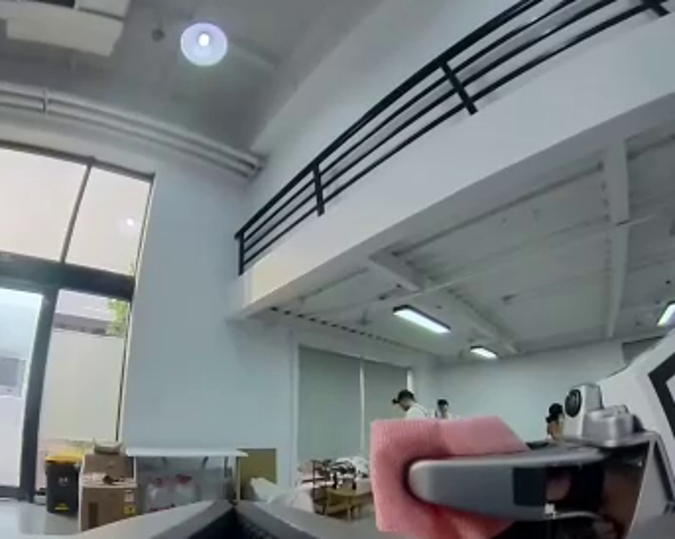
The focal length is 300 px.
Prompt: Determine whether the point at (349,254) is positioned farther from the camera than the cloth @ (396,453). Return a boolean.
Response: true

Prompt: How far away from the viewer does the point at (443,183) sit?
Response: The camera is 208.2 centimeters from the point at (443,183).

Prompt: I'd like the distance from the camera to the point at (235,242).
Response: 423.0 centimeters.

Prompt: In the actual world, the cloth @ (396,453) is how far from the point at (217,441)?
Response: 354.5 centimeters or so.

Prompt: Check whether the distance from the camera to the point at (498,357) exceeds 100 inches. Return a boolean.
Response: true

